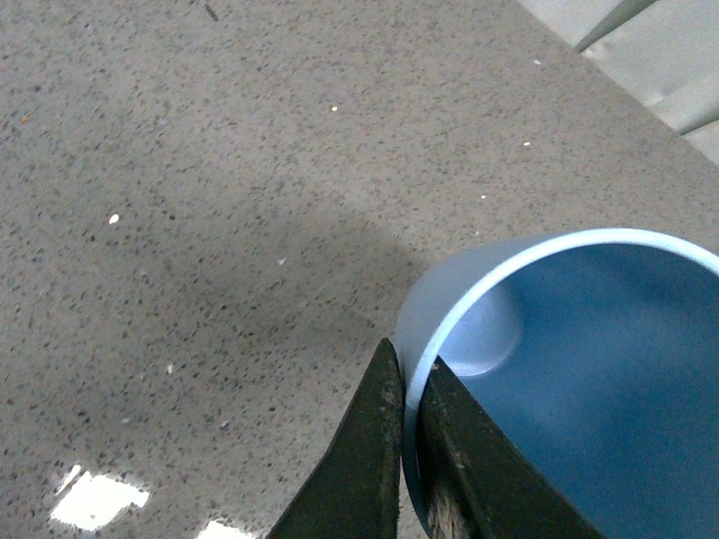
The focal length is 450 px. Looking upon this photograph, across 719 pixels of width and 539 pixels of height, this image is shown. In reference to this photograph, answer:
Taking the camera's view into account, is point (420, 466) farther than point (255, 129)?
No

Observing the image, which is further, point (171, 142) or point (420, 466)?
point (171, 142)

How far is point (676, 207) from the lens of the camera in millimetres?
373

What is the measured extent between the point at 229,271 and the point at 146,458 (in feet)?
0.297

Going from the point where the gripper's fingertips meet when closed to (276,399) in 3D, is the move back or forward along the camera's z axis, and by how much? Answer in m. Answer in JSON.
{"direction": "forward", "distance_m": 0.113}

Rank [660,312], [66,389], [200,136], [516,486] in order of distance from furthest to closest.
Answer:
[200,136]
[66,389]
[660,312]
[516,486]

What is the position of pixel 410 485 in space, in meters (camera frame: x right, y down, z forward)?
(0.010, 0.040, 0.086)

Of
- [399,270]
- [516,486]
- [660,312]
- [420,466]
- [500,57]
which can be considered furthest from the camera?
[500,57]

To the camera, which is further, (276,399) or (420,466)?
(276,399)

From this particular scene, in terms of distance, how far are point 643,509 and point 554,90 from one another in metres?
0.324

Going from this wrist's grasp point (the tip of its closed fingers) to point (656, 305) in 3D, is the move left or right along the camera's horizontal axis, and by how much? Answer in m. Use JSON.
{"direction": "right", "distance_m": 0.065}

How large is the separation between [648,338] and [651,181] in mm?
312

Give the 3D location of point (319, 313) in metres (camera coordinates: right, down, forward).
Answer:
(-0.020, 0.019, 0.233)

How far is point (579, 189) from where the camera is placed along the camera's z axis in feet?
1.086

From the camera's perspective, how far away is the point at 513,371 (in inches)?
6.61

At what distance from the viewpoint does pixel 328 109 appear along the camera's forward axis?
0.265m

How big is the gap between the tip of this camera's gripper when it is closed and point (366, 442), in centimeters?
3.5

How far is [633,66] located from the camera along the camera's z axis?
1.195 ft

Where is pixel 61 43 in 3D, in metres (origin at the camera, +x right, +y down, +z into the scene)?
(-0.145, -0.114, 0.217)

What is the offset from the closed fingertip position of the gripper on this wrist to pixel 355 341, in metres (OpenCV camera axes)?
(-0.011, 0.016, 0.135)

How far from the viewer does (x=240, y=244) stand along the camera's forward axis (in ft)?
0.741

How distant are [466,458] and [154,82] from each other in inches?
9.43

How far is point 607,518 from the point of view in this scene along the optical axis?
0.380ft

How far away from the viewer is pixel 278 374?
0.715ft

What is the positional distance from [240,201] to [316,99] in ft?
0.268

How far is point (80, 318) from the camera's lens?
0.633 ft

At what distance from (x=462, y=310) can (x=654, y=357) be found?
75 millimetres
